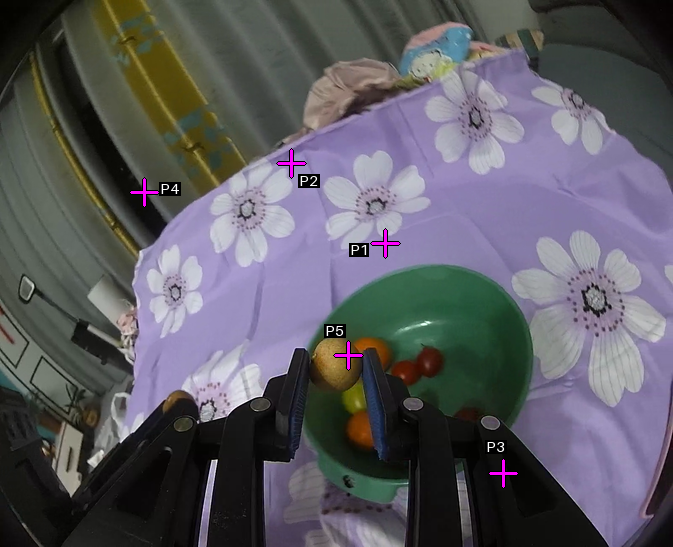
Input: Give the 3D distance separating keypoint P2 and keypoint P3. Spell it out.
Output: Twenty-five inches.
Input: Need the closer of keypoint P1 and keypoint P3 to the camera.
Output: Keypoint P3.
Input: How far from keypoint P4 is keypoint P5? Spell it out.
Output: Forty-six inches.
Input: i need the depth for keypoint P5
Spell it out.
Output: Four inches.
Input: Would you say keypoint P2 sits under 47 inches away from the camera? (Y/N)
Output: Y.
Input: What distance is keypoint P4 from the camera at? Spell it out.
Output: Thirty-three inches.
